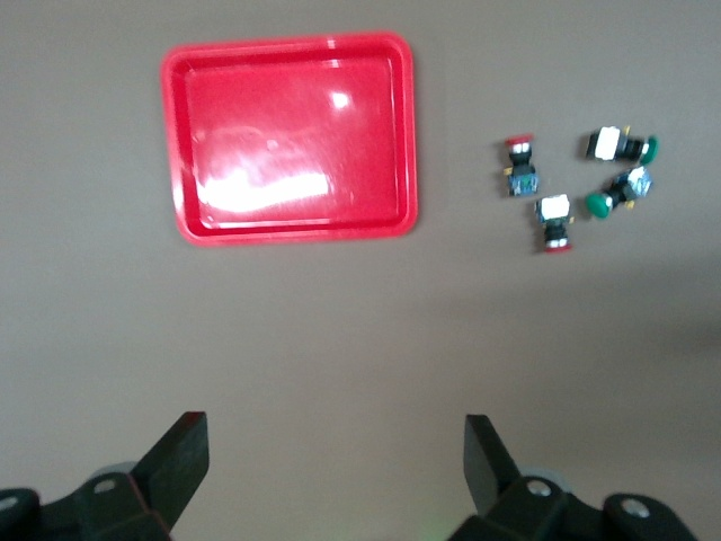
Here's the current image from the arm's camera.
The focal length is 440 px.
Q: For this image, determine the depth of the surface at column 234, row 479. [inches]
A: 27.3in
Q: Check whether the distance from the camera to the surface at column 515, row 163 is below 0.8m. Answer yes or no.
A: yes
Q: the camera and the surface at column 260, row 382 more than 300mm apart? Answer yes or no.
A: yes
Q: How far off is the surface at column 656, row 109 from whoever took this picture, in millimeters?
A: 589mm
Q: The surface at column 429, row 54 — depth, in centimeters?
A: 58.7cm
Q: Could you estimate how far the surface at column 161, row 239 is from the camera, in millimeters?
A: 636mm
